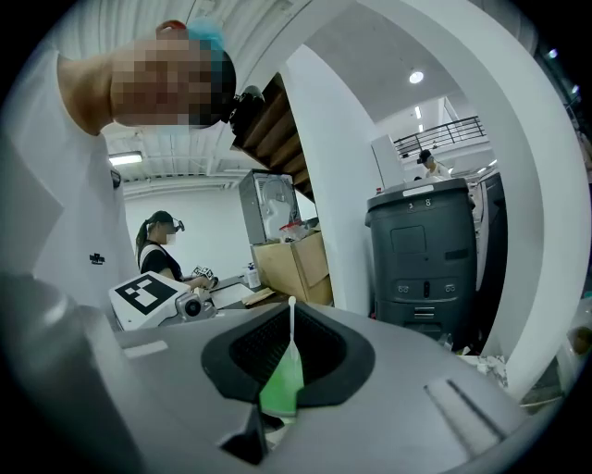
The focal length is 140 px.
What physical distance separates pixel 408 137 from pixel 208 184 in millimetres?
5750

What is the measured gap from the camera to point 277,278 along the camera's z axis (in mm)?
925

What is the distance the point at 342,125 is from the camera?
104.9 centimetres

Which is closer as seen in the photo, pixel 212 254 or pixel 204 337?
pixel 204 337

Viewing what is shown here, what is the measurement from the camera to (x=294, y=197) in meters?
1.737

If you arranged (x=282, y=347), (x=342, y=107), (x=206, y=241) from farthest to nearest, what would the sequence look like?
(x=206, y=241), (x=342, y=107), (x=282, y=347)

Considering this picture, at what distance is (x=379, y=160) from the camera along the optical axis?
1487 millimetres

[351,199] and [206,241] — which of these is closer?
[351,199]

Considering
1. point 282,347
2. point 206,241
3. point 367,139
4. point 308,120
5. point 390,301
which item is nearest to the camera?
point 282,347

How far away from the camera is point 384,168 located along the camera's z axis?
147.8cm

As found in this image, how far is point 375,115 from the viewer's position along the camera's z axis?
3.171 m

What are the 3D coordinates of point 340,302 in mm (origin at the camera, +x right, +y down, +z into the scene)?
(281, 420, 805)

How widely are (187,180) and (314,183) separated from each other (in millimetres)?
2865

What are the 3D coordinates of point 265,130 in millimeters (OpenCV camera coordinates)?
(-417, -1418, 1612)

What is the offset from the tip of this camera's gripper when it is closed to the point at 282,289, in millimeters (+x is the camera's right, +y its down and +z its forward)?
(-83, 314, 805)

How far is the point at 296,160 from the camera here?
2.044 m

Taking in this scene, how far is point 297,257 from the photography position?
0.740 metres

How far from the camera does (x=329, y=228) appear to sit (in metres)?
0.771

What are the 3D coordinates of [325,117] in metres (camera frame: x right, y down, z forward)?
(0.223, -0.903, 0.875)

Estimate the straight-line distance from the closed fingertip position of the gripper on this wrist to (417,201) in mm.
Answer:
691

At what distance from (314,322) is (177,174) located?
11.411 feet

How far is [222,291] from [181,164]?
2511 mm

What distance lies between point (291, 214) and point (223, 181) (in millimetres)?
1916

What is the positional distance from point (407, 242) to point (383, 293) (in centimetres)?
32.2

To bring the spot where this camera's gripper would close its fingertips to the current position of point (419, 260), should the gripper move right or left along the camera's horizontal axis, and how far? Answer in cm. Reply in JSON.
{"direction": "right", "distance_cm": 57.7}

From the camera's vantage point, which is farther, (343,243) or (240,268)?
(240,268)

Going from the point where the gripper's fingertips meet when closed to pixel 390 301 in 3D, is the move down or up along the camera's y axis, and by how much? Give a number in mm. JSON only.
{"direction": "down", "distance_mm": 310}
